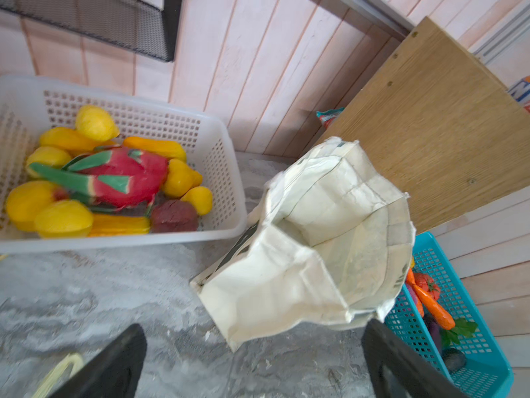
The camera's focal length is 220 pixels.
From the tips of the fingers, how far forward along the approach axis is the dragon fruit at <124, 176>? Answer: 0.255 meters
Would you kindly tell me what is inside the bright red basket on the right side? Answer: The basket on the right is actually turquoise blue rather than red, and it holds what look like vegetables, including something orange and carrot-like.
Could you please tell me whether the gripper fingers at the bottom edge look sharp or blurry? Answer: The dark gripper fingers at the bottom edge look blurry.
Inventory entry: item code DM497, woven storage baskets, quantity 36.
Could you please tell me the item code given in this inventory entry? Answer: The item code in the entry is DM497.
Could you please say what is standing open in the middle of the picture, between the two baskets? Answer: It is an open cream-coloured fabric bag.
